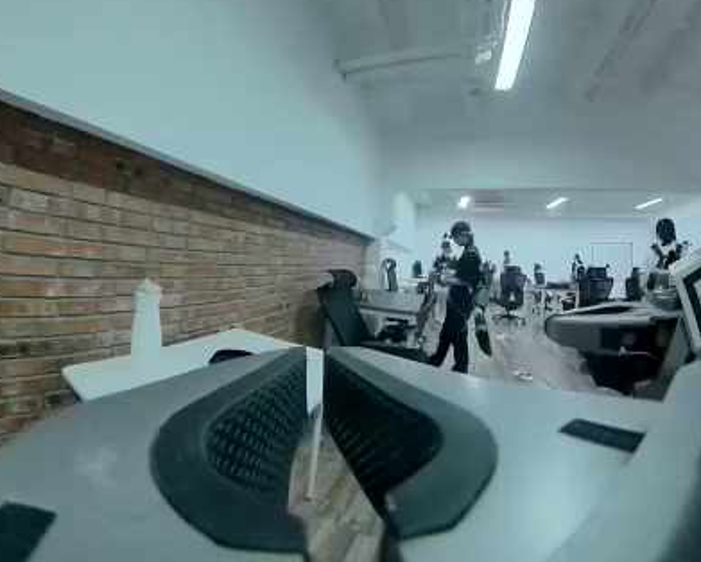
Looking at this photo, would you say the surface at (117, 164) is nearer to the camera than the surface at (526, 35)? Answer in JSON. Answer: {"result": true}
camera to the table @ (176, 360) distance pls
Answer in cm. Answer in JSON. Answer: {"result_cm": 80.9}
